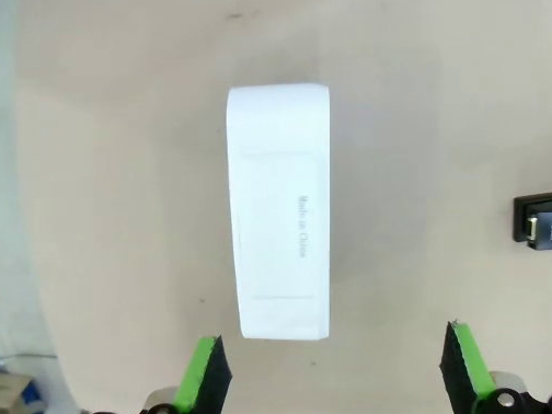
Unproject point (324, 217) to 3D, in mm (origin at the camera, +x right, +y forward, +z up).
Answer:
(23, 185, -5)

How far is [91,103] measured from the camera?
0.247 metres

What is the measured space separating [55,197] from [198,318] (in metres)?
0.140

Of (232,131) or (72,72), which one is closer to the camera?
(232,131)

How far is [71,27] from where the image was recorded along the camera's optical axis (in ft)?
0.768

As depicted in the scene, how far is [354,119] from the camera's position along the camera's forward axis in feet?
0.791

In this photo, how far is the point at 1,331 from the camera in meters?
1.371

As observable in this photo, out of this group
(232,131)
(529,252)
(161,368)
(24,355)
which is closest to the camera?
(232,131)

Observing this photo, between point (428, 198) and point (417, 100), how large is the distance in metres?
0.066

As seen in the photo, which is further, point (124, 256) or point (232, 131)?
point (124, 256)

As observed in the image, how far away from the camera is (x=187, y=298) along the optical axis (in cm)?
27.8

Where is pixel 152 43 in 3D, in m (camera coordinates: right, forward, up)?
(-0.081, 0.235, 0.106)

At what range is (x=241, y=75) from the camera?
238 mm

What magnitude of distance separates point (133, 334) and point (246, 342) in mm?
92

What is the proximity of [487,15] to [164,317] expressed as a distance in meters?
0.314

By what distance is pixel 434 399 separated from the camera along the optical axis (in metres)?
0.292

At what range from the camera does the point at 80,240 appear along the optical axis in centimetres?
27.2

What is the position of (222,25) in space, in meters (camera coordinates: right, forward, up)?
(-0.034, 0.230, 0.113)

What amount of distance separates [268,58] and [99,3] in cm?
12.6

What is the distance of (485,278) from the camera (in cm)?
26.3

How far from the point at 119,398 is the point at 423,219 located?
295mm

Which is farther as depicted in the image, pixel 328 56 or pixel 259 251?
pixel 328 56

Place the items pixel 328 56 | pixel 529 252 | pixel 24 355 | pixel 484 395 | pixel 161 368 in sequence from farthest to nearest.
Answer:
pixel 24 355
pixel 161 368
pixel 529 252
pixel 328 56
pixel 484 395
